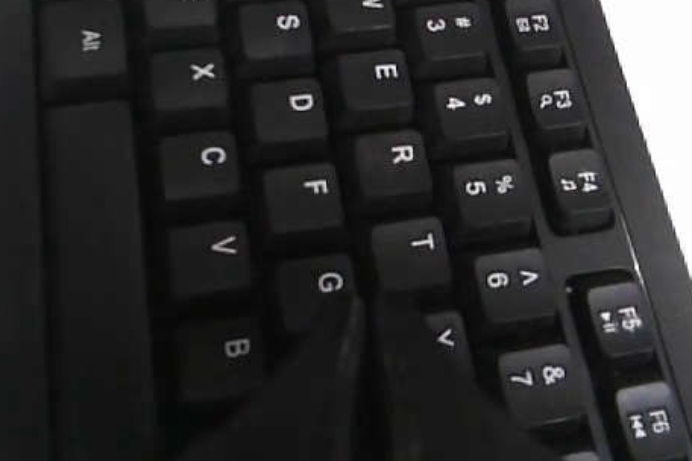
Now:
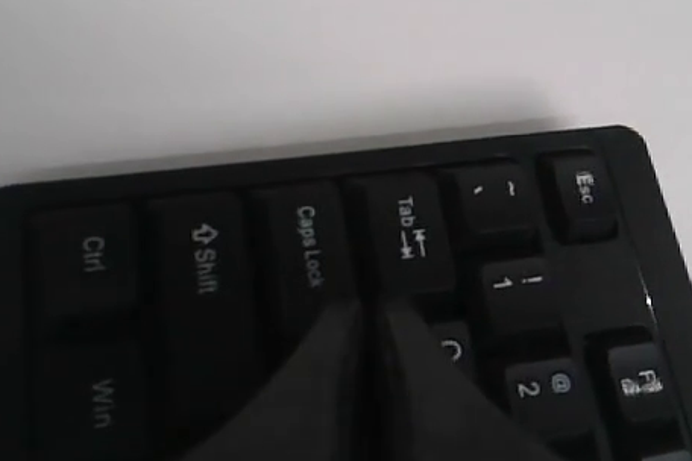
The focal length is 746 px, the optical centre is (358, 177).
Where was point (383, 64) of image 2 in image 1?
out of view
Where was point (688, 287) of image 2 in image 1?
out of view
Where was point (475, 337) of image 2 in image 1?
out of view
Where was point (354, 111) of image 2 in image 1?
out of view
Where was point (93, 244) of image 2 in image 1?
out of view
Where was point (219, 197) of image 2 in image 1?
out of view
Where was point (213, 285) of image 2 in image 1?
out of view
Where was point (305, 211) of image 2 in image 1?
out of view
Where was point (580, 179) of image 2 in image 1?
out of view
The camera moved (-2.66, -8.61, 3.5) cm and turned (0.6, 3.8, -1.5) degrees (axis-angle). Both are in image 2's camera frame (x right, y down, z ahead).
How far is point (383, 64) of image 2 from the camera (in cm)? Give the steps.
Match in image 1: out of view, so can't triangulate
Depth by eye ≈ 17.6 cm
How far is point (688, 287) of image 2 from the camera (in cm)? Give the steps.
Match in image 1: out of view, so can't triangulate
Depth by eye ≈ 15.0 cm
